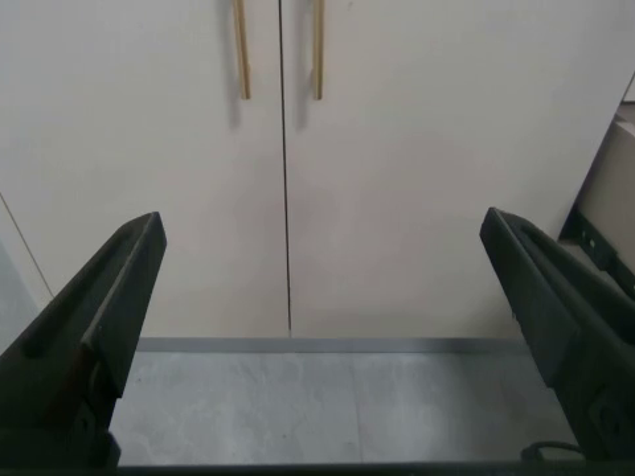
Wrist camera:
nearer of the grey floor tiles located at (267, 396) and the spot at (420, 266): spot at (420, 266)
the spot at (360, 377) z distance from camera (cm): 82.9
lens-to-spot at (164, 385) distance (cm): 80.3
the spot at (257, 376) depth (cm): 82.3
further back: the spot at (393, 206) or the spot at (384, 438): spot at (384, 438)
